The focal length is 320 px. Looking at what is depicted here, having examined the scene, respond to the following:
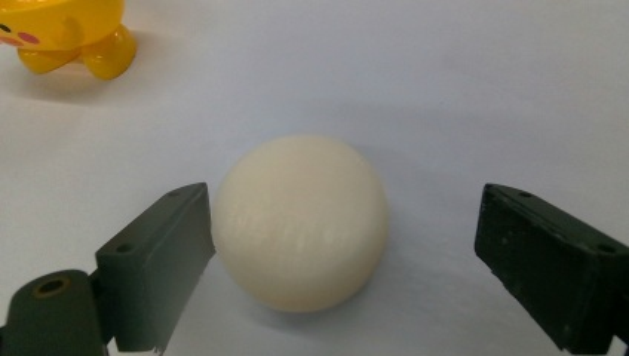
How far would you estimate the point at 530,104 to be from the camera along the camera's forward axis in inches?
6.55

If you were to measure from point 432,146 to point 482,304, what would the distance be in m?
0.076

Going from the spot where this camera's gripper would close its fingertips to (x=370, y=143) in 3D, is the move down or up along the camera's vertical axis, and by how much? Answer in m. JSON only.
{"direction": "up", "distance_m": 0.027}

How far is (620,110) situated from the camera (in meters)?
0.158

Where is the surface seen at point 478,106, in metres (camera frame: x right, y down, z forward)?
(0.088, -0.039, 0.170)

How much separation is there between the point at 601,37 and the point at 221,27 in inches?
9.46

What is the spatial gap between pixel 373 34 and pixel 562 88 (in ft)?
0.366

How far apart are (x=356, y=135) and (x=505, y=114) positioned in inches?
3.02

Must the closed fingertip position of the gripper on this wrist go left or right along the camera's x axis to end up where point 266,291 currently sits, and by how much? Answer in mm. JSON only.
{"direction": "left", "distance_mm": 25}

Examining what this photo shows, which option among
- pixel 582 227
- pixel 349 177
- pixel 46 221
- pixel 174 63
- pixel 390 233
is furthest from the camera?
pixel 174 63

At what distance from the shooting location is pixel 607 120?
156 mm

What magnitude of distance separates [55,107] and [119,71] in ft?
0.155

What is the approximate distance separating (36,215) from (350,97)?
184mm

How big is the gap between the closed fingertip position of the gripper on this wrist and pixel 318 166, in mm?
17

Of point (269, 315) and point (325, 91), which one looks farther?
point (325, 91)

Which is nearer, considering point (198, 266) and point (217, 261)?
point (198, 266)

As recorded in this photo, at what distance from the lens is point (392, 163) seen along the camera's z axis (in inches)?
6.28

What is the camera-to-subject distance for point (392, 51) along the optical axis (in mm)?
200

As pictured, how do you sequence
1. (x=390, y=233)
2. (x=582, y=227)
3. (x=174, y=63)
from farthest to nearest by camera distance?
(x=174, y=63)
(x=390, y=233)
(x=582, y=227)

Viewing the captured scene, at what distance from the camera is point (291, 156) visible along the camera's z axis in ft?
0.407

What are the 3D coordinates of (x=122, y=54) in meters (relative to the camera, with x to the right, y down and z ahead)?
(-0.132, -0.087, 0.222)

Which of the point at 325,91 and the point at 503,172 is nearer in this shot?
the point at 503,172

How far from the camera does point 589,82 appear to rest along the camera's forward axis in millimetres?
169

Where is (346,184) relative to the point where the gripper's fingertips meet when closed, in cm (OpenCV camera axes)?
(0.3, -0.6, 0.5)

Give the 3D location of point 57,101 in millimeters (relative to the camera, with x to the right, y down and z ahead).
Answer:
(-175, -53, 218)

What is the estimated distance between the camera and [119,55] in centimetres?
22.0

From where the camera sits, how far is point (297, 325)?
0.422 feet
